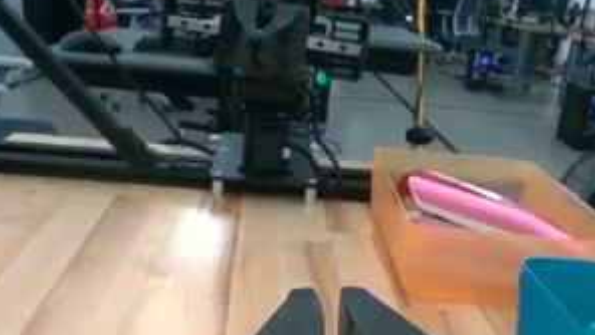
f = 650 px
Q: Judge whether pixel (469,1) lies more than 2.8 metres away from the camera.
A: yep
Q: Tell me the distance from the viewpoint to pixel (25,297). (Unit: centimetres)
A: Estimated at 47.7 centimetres.
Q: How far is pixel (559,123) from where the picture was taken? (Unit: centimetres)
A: It's 470.5 centimetres away.
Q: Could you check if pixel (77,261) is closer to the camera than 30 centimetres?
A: nope
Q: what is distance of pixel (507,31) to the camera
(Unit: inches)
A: Roughly 221.4 inches.
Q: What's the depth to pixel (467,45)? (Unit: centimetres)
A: 551.3 centimetres from the camera.
